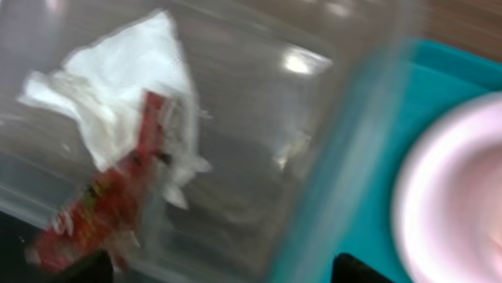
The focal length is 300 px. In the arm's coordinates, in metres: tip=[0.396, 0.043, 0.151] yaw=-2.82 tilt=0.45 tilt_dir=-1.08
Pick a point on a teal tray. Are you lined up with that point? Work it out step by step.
Teal tray: at (456, 75)
Going straight down, the gripper lands at: (237, 196)
Gap right in the image ~ 0.171 m
Gap up in the image ~ 0.099 m
Image right, in the arm's axes = (cos(yaw), sin(yaw)) = (cos(-2.82), sin(-2.82)) = (-0.949, -0.316)
Image up, in the arm's axes = (-sin(yaw), cos(yaw)) = (0.316, -0.949)
Move = gap right * image right + gap up * image up = 0.171 * (-0.949, -0.316) + 0.099 * (0.316, -0.949) = (-0.131, -0.148) m
Goal = tip + move = (0.396, 0.043) + (-0.131, -0.148) = (0.265, -0.105) m
Length of the move = sqrt((-0.131)**2 + (-0.148)**2) = 0.198 m
Lined up (within 0.02 m)? 0.198 >= 0.02, so no
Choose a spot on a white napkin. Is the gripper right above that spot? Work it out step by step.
White napkin: at (132, 63)
Going straight down, the gripper lands at: (237, 196)
Gap right in the image ~ -0.078 m
Gap up in the image ~ 0.102 m
Image right, in the arm's axes = (cos(yaw), sin(yaw)) = (cos(-2.82), sin(-2.82)) = (-0.949, -0.316)
Image up, in the arm's axes = (-sin(yaw), cos(yaw)) = (0.316, -0.949)
Move = gap right * image right + gap up * image up = -0.078 * (-0.949, -0.316) + 0.102 * (0.316, -0.949) = (0.106, -0.072) m
Goal = tip + move = (0.396, 0.043) + (0.106, -0.072) = (0.502, -0.029) m
Length of the move = sqrt(0.106**2 + (-0.072)**2) = 0.128 m
Lined up (within 0.02 m)? 0.128 >= 0.02, so no
